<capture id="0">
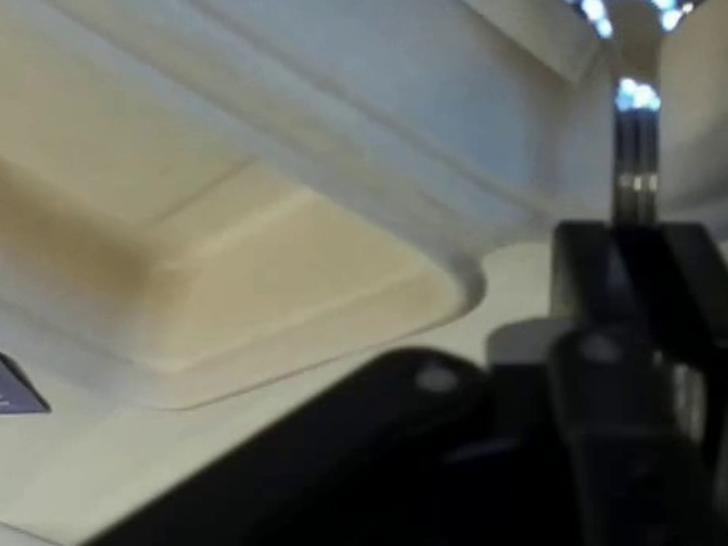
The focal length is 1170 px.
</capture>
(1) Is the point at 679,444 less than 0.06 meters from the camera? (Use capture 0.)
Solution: No
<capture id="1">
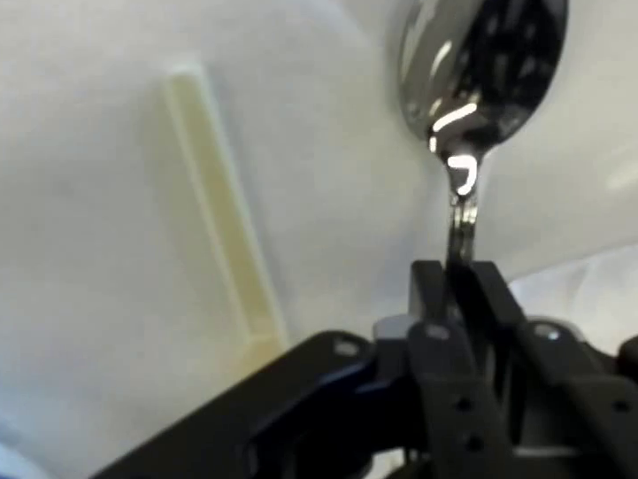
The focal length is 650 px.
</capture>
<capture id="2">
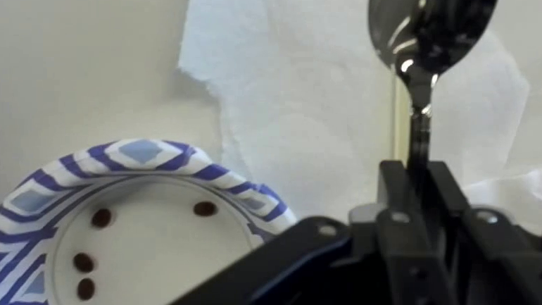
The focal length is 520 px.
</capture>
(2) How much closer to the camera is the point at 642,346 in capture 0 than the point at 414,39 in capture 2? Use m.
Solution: 0.021 meters
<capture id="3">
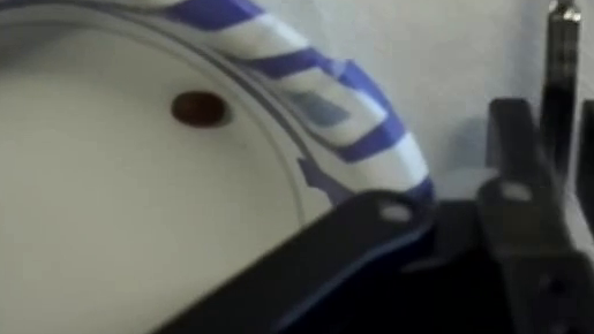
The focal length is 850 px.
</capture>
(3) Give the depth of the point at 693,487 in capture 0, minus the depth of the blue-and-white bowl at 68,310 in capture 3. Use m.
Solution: -0.099 meters
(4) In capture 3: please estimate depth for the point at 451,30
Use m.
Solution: 0.168 meters
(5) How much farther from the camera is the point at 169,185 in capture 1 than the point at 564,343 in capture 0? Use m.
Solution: 0.026 meters
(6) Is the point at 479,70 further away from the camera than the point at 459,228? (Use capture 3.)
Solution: Yes
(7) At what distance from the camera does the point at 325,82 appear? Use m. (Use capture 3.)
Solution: 0.134 meters
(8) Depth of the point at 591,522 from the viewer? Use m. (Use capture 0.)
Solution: 0.093 meters
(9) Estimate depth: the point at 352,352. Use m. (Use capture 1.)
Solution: 0.118 meters
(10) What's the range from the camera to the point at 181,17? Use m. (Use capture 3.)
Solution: 0.131 meters
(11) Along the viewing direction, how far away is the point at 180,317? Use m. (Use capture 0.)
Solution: 0.313 meters
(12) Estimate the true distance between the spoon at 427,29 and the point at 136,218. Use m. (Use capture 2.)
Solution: 0.176 meters
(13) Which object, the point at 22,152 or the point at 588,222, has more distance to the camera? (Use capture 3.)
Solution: The point at 22,152
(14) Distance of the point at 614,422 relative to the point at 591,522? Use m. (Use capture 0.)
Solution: 0.017 meters
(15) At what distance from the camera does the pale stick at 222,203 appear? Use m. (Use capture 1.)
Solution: 0.161 meters
